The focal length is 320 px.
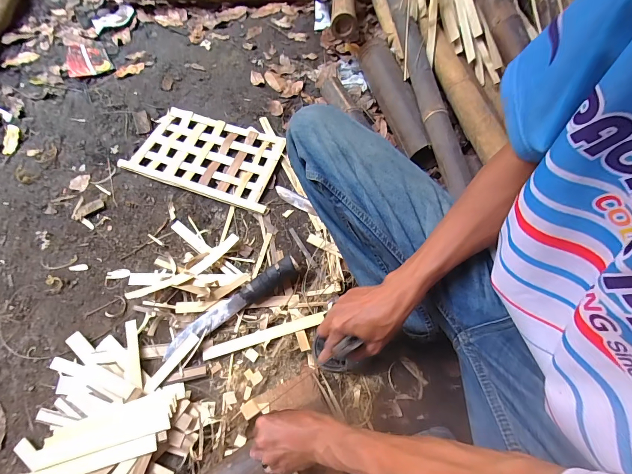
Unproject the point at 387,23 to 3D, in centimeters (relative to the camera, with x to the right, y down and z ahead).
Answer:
(22.7, -67.8, 100.4)

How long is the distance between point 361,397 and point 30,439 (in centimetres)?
58.3

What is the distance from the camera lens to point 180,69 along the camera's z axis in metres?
0.974

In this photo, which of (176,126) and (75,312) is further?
(176,126)

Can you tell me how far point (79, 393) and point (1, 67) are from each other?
0.977 metres

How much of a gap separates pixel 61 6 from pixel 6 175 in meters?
0.705

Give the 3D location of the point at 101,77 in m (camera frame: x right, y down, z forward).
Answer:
(-0.639, -0.476, 0.943)

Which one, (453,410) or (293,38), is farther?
(293,38)

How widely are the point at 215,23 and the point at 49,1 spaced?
0.571 metres

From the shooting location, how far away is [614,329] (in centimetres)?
21.1

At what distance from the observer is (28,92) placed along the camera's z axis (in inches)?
35.48

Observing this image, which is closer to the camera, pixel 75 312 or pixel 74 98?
pixel 75 312

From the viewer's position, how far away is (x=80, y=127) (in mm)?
860

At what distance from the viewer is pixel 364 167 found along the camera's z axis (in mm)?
466

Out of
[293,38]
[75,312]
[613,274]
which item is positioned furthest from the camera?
[293,38]

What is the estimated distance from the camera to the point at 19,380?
0.594m

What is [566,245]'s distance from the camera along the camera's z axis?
0.268 m

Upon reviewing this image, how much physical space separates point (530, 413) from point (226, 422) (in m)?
0.472

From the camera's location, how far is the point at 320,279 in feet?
2.245

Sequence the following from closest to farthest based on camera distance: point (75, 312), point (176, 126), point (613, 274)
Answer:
1. point (613, 274)
2. point (75, 312)
3. point (176, 126)

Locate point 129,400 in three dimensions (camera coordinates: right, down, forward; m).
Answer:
(-0.328, 0.288, 0.559)

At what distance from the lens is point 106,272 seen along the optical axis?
0.686 m
